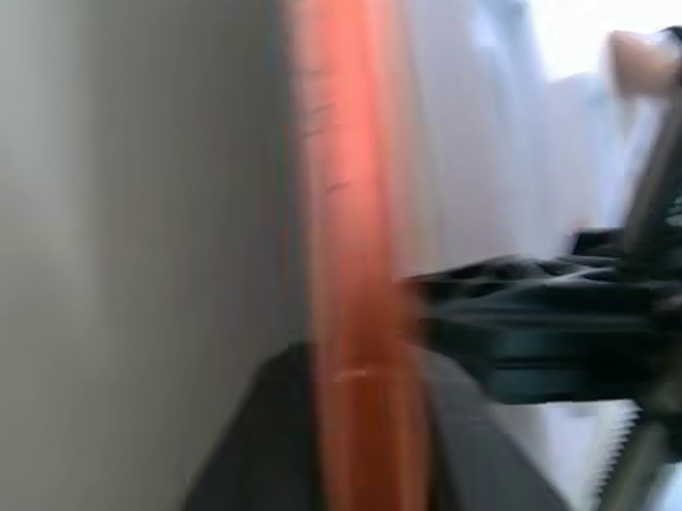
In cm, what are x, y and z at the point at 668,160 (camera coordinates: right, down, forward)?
(7.8, -2.2, 15.9)

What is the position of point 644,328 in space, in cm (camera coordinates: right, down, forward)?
(6.7, 1.6, 14.5)

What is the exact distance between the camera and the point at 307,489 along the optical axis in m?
0.058

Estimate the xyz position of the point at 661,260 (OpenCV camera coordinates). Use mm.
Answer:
(76, 1, 156)

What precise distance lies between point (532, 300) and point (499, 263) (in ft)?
0.066

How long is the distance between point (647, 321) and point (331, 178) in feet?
0.362

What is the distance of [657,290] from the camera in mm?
147

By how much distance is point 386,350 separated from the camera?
0.193 ft

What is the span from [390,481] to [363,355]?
0.012 m

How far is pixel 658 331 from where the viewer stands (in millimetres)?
144

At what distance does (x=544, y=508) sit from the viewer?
0.060m

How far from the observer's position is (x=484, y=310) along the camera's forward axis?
150mm

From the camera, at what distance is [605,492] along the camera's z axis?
0.164m

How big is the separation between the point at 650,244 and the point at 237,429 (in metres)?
0.127

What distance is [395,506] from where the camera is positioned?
0.185 ft

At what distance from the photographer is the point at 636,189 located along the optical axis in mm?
165
